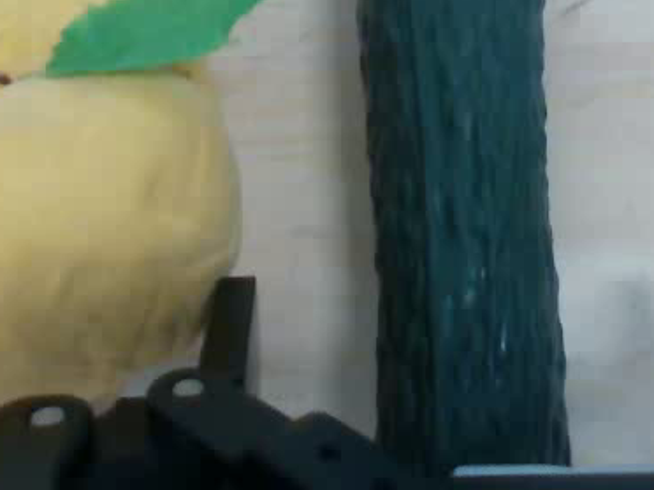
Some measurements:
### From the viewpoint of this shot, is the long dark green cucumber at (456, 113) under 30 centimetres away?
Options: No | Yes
Yes

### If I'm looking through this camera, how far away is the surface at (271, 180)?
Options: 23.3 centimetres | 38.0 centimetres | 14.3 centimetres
23.3 centimetres

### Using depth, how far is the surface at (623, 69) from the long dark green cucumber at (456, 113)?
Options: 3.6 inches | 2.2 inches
2.2 inches

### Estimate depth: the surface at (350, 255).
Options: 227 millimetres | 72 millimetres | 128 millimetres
227 millimetres

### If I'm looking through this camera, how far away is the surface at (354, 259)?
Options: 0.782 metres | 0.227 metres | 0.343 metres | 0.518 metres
0.227 metres

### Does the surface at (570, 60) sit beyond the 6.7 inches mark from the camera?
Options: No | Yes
Yes

